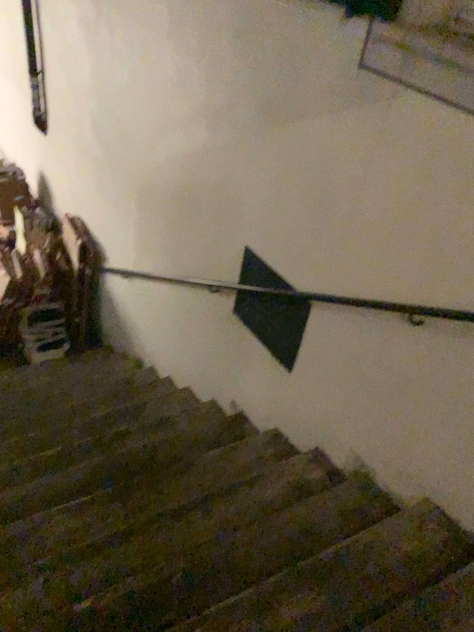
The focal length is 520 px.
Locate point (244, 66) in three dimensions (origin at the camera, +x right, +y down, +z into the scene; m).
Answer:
(0.04, -1.17, 2.52)

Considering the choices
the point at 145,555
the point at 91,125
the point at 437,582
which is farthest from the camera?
the point at 91,125

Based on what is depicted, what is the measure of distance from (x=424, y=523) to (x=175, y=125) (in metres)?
2.59

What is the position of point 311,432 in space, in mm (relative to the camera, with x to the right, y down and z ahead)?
(396, 649, 2762)

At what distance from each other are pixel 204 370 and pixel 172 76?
1894mm

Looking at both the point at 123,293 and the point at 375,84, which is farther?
the point at 123,293

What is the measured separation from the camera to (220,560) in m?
1.98

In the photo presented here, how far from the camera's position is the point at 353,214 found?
2.16m

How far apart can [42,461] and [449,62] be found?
272 cm

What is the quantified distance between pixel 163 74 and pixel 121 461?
7.59 ft

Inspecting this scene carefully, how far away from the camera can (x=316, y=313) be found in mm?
2533

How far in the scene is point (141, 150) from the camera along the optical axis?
3799 millimetres

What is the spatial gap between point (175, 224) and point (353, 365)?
1.74 meters

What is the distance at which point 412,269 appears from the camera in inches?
77.4

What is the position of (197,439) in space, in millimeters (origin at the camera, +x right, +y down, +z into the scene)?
(-221, 745, 2990)

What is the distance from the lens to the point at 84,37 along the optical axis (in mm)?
4273

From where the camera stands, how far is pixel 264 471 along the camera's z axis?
2.56 metres

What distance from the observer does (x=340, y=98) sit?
206cm

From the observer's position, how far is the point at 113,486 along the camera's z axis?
255cm

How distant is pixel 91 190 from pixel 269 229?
279cm

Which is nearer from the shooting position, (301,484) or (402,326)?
(402,326)

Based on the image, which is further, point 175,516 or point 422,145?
point 175,516

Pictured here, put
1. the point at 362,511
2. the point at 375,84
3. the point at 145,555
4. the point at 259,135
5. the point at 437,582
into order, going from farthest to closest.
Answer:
the point at 259,135 → the point at 362,511 → the point at 145,555 → the point at 375,84 → the point at 437,582
